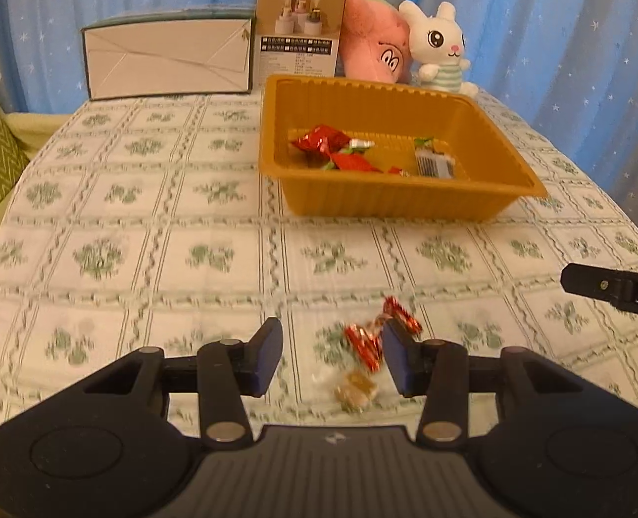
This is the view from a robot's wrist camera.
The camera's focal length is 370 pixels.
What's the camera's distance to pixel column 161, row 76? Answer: Looks like 48.2 centimetres.
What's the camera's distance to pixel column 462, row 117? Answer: Looks like 43.8 centimetres.
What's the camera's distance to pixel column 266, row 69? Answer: Looks like 52.7 centimetres.
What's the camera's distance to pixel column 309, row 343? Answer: Looks like 24.9 centimetres.
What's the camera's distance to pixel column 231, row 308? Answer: Looks like 26.1 centimetres.
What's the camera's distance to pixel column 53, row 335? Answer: Looks like 21.8 centimetres.
